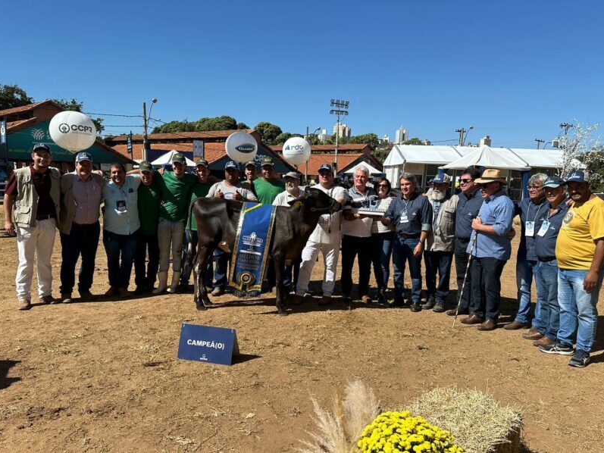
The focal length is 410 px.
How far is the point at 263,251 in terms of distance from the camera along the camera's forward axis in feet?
19.3

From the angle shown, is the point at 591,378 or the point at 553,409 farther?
the point at 591,378

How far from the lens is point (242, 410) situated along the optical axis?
3414 mm

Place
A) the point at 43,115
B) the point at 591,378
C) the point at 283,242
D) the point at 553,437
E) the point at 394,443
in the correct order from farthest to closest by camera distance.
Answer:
the point at 43,115, the point at 283,242, the point at 591,378, the point at 553,437, the point at 394,443

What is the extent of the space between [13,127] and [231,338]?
3008 cm

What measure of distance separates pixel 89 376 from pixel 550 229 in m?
5.39

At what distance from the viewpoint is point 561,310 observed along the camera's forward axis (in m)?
4.72

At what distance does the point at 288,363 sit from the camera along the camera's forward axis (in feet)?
14.1

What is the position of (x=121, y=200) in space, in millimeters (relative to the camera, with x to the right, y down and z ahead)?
(-2738, -397, 6177)

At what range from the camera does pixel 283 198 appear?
20.9 feet

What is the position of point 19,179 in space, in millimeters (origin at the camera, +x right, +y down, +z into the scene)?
(-3848, -645, 5539)

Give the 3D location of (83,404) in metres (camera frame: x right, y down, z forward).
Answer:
(-1.84, 1.50, 3.43)

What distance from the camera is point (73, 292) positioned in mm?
6711

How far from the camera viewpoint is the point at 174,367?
4136 millimetres

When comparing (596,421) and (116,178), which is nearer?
(596,421)

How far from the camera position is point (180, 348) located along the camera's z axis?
432 cm

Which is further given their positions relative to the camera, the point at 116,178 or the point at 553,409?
the point at 116,178

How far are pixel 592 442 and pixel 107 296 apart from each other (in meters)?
6.34

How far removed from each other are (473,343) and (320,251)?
2662 millimetres

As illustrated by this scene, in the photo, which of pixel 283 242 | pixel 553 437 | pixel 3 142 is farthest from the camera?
pixel 3 142

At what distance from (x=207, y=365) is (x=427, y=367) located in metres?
2.34

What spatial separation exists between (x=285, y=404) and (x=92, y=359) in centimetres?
219

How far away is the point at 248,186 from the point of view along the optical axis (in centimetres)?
677
